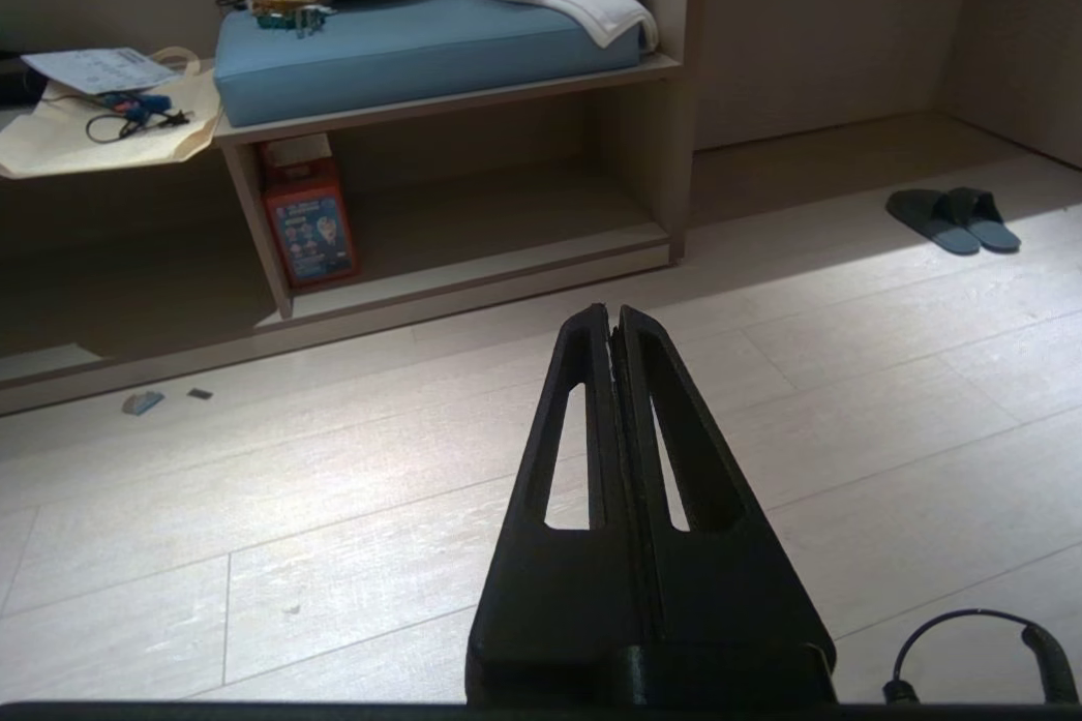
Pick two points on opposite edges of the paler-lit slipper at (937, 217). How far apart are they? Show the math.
Real size ≈ 22.7 cm
Edges: (897, 192), (979, 243)
Size in pixels = sqrt((979 - 897)^2 + (243 - 192)^2) = 97 px
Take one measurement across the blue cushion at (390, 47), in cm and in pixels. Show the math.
Real size ≈ 58.0 cm
Edges: (215, 72), (575, 21)
Size in pixels = sqrt((575 - 215)^2 + (72 - 21)^2) = 364 px
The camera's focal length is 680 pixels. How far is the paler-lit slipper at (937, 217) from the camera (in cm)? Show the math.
Distance = focal length * real size / size in pixels = 680 * 22.7 / 97 = 159.1 cm
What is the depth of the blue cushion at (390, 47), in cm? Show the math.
Distance = focal length * real size / size in pixels = 680 * 58.0 / 364 = 108.4 cm
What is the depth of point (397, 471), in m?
1.041
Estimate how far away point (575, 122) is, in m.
1.707
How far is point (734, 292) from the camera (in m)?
1.388
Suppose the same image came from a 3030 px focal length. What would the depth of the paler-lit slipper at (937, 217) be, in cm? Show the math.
Distance = focal length * real size / size in pixels = 3030 * 22.7 / 97 = 709.1 cm
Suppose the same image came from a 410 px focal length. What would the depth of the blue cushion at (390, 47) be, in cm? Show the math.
Distance = focal length * real size / size in pixels = 410 * 58.0 / 364 = 65.3 cm
